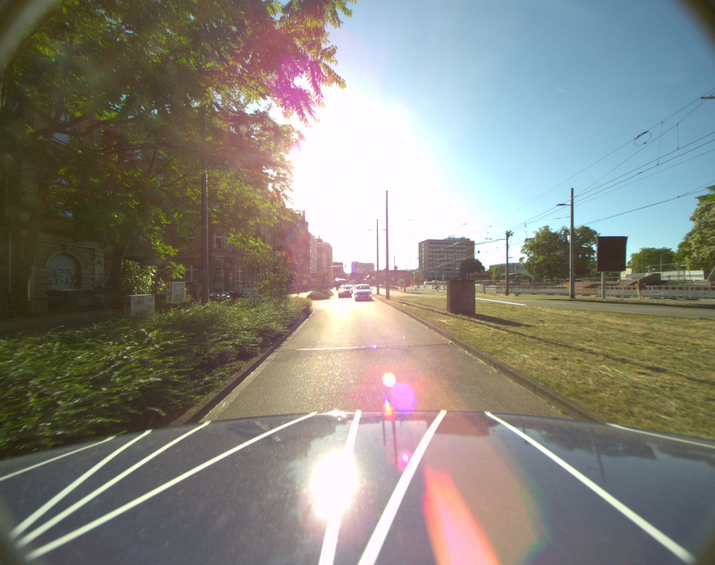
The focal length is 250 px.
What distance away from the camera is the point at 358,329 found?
890 cm

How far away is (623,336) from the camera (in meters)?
7.70

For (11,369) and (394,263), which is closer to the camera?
(11,369)

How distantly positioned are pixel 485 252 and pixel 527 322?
77.6 feet

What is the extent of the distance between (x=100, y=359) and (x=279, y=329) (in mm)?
4501

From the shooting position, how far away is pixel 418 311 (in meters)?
14.6

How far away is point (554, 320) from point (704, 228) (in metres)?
48.1

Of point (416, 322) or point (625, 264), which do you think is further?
point (625, 264)

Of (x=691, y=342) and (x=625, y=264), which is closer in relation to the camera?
(x=691, y=342)

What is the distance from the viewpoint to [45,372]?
2488 mm

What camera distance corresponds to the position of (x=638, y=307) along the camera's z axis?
60.1ft

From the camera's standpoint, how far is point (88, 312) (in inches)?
355

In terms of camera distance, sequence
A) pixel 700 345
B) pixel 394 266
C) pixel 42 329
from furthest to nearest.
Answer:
pixel 394 266
pixel 42 329
pixel 700 345

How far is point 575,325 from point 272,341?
440 inches

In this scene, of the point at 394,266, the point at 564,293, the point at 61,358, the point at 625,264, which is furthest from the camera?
the point at 394,266

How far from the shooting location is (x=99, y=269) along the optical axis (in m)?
14.9

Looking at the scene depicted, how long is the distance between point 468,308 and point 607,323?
5362 millimetres

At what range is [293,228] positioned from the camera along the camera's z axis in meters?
57.9

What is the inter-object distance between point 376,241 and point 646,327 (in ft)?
84.2

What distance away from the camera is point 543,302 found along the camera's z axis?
2299cm

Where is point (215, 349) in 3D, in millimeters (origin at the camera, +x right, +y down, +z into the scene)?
(-2342, 1050, 4088)

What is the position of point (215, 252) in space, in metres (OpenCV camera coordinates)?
(-17.34, -3.98, 30.37)

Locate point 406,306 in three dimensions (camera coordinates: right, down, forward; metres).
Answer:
(3.30, 1.50, 17.35)
